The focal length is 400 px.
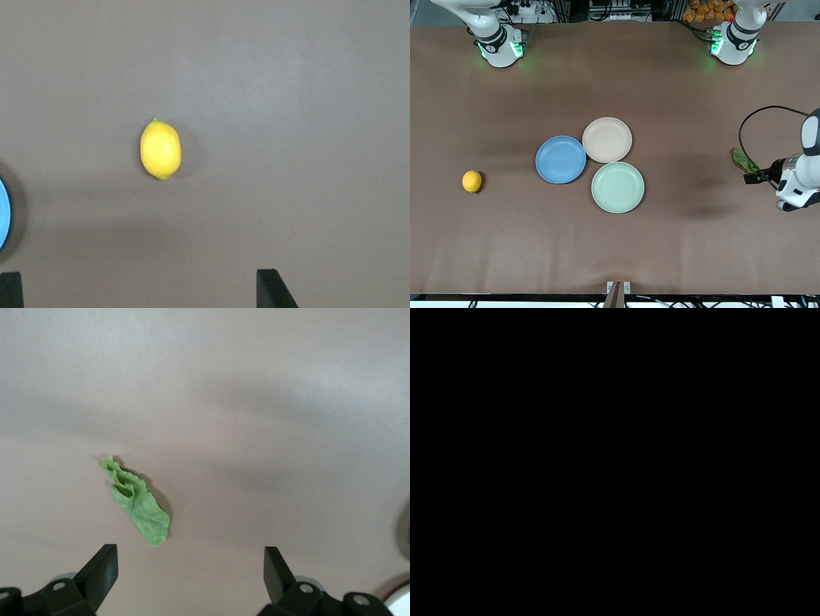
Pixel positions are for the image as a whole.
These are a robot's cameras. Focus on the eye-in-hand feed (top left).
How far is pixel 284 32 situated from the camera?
622 mm

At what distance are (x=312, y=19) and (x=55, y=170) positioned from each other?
471 mm

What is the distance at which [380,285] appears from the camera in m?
0.66

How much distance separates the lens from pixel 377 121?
2.092 ft

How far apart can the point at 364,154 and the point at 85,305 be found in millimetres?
502

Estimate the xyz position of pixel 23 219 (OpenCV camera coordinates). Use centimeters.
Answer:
(-29.5, 10.7, 62.6)

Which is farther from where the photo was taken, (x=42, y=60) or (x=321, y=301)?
(x=321, y=301)

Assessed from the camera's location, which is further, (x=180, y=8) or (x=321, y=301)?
(x=321, y=301)

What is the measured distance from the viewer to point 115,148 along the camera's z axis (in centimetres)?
62.4

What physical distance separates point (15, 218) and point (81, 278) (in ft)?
0.47

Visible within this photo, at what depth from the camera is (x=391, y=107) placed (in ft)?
2.09

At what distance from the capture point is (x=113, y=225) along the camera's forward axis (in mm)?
633

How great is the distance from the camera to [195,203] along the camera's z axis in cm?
63.5

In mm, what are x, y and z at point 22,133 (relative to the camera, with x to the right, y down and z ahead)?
(-296, -33, 616)

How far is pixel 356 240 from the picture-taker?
0.65 metres

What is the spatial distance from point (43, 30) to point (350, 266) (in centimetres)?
61.2

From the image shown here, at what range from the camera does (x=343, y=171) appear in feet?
2.10

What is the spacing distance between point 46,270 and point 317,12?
594mm

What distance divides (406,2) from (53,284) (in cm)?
71.1

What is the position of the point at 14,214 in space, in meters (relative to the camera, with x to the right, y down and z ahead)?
(-0.309, 0.099, 0.624)
